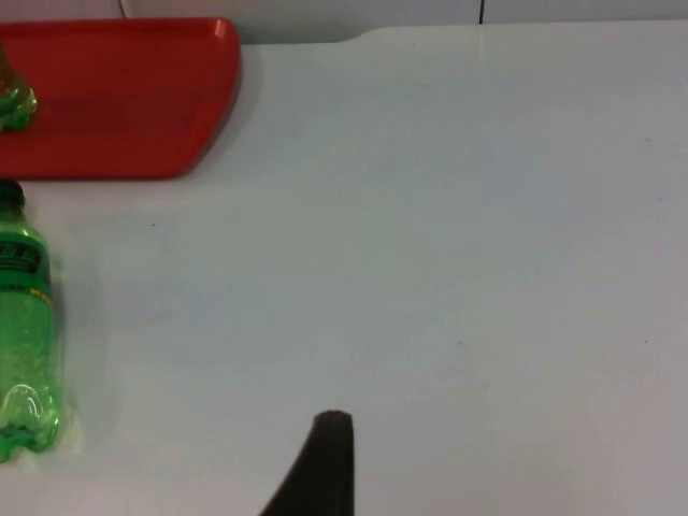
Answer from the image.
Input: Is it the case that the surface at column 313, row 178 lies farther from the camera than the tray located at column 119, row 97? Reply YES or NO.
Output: NO
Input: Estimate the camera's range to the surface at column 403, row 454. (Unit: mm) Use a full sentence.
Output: From the lens, the surface at column 403, row 454 is about 410 mm away.
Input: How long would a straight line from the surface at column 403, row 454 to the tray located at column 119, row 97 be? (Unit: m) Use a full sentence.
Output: Measured in 3D, the distance from the surface at column 403, row 454 to the tray located at column 119, row 97 is 0.470 m.
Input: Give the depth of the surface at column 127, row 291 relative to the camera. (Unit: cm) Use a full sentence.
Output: The range from the camera to the surface at column 127, row 291 is 50.9 cm.
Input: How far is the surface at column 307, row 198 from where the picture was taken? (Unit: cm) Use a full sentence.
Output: From the viewpoint of this photo, the surface at column 307, row 198 is 56.2 cm away.
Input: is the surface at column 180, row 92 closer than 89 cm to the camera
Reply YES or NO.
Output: YES
